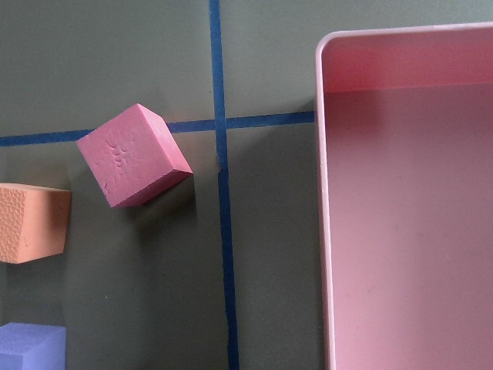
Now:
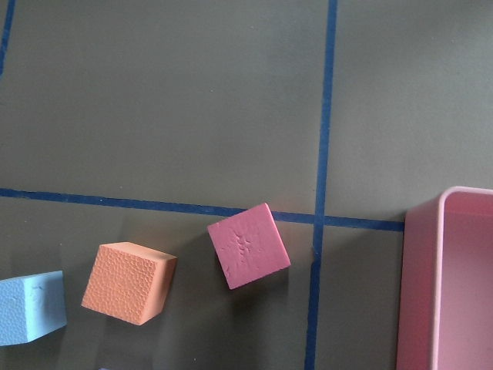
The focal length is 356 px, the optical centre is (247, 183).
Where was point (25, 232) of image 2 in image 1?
out of view
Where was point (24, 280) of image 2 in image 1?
out of view
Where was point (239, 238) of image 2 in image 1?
[114, 149]
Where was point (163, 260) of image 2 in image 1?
[40, 191]
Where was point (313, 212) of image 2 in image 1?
[212, 116]
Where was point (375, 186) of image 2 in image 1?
[278, 75]
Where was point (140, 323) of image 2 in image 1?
[18, 261]
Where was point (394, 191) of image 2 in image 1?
[300, 78]
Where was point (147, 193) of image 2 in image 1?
[28, 125]
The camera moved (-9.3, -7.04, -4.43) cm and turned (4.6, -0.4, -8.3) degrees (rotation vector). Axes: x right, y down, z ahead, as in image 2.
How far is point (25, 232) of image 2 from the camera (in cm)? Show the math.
Match in image 1: out of view, so can't triangulate
Estimated depth ~ 41.2 cm
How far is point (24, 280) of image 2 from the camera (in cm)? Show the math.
Match in image 1: out of view, so can't triangulate
Estimated depth ~ 34.5 cm
